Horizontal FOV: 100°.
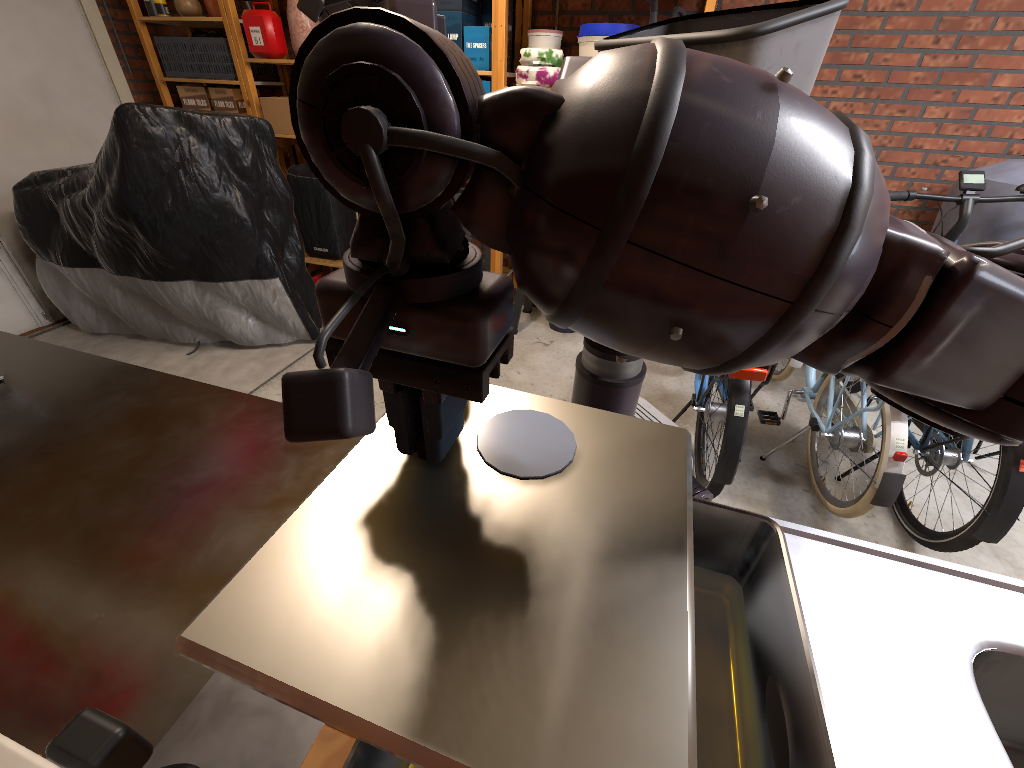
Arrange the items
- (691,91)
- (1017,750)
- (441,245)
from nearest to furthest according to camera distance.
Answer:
(691,91)
(441,245)
(1017,750)

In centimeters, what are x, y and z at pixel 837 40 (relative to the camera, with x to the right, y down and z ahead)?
(149.1, -157.3, 198.3)

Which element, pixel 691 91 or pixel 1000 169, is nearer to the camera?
pixel 691 91

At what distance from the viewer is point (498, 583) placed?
217mm

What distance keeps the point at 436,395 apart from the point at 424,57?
5.93 inches

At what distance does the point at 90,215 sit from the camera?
6.864 feet

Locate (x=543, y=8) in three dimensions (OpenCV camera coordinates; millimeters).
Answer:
(163, -1947, 2245)

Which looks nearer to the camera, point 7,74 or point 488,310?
point 488,310

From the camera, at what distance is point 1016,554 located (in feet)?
5.171

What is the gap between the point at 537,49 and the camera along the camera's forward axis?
2012mm

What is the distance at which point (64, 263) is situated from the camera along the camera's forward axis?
2330 mm

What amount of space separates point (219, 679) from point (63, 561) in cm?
25.5

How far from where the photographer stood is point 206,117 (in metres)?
1.949

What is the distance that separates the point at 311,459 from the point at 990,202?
2393 millimetres

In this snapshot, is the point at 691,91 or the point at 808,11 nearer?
the point at 691,91

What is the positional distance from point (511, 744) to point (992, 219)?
8.564ft

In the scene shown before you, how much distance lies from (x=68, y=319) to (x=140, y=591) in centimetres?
344.9

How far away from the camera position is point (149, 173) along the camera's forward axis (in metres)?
1.905

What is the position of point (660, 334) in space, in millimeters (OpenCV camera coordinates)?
(60, -20, 175)

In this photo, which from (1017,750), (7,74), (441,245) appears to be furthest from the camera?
(7,74)

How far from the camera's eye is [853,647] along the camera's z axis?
16.92 inches

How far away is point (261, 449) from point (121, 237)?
2.255m

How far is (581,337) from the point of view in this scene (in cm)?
282.2
